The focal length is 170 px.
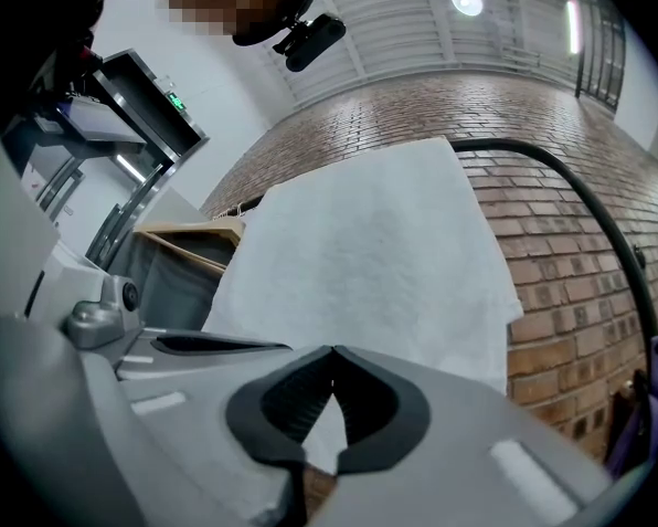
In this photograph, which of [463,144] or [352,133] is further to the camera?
[352,133]

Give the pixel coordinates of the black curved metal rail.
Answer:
(595, 208)

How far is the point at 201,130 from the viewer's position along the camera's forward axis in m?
1.625

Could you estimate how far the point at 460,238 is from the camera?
13.9 cm

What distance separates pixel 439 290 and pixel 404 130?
950 mm

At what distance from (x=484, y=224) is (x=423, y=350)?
141mm

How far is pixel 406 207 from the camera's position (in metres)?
0.185

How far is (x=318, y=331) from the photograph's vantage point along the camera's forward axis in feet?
0.518

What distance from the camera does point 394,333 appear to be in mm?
129

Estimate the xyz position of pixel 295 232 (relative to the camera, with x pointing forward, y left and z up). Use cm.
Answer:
(25.1, 5.2, 4.7)

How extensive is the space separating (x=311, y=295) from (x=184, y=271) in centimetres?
38.9

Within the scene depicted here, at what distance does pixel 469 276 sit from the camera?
0.120 meters

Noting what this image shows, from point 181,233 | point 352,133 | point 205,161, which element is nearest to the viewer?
point 181,233

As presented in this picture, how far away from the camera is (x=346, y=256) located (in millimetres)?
188

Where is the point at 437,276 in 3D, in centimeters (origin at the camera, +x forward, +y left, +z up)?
(13.4, -9.8, -1.2)

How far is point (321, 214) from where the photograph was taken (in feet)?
0.804

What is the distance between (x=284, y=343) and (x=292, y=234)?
15.5cm

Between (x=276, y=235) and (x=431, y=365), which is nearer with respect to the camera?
(x=431, y=365)
